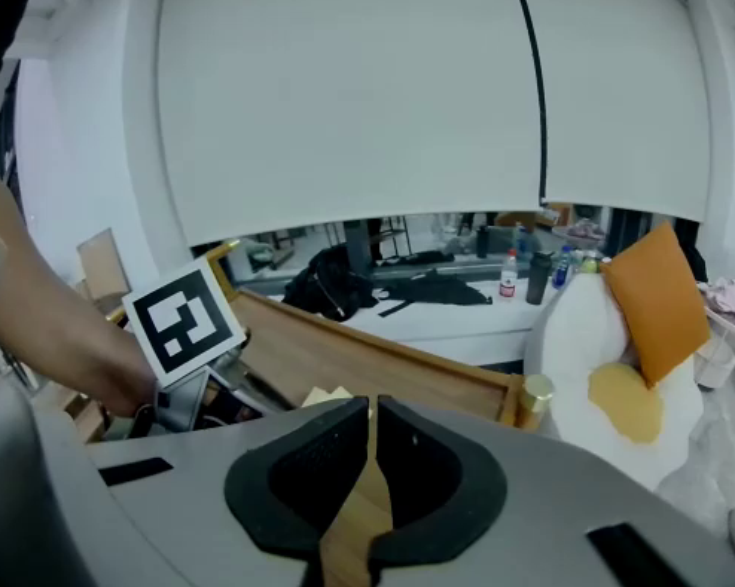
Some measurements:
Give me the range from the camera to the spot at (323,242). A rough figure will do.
3.39 metres

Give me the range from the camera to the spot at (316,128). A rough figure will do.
0.74 metres

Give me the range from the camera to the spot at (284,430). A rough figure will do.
0.07 metres

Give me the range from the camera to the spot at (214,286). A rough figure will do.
0.13 metres

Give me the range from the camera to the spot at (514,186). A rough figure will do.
0.77 metres

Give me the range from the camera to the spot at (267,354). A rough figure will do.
0.34 metres

